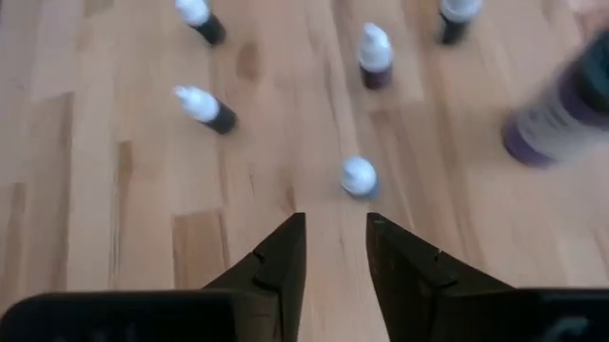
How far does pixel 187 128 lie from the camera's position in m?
0.217

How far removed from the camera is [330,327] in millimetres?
169

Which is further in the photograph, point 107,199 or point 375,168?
point 107,199

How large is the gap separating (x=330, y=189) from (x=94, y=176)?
17.8 cm

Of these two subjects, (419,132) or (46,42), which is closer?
(419,132)

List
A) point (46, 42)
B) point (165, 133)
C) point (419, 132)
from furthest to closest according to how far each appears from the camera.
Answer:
point (46, 42) → point (165, 133) → point (419, 132)

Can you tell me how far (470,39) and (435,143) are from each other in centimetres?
6.8

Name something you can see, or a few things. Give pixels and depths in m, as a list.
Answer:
- white-capped bottle (359, 176): 0.143 m

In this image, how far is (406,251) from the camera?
0.242 feet

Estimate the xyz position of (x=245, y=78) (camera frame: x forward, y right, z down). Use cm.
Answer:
(21.4, -4.3, -6.5)

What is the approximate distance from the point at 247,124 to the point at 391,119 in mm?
93

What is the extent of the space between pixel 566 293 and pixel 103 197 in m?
0.258

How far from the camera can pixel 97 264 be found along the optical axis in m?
0.211

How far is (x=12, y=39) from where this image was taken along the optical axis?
282 mm

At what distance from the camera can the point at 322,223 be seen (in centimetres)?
18.1

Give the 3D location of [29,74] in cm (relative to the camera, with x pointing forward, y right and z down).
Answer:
(26.7, -24.4, -8.6)

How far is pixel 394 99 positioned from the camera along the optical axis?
18.6cm

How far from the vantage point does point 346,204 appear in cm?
18.0
